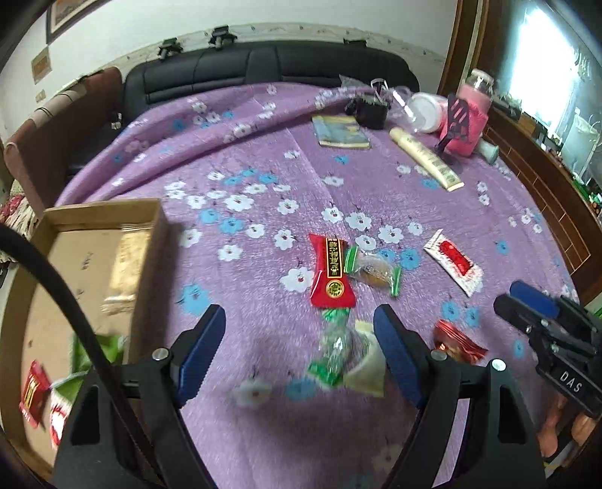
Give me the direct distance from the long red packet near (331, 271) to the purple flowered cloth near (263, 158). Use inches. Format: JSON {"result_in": 7.5}
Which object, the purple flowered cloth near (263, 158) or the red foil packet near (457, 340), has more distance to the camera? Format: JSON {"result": "purple flowered cloth"}
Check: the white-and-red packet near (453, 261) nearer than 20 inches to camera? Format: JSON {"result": true}
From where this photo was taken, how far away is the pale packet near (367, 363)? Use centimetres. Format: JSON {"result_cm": 12.9}
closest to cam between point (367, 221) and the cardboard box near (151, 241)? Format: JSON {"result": "cardboard box near (151, 241)"}
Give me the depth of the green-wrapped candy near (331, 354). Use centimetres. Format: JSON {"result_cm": 13.8}
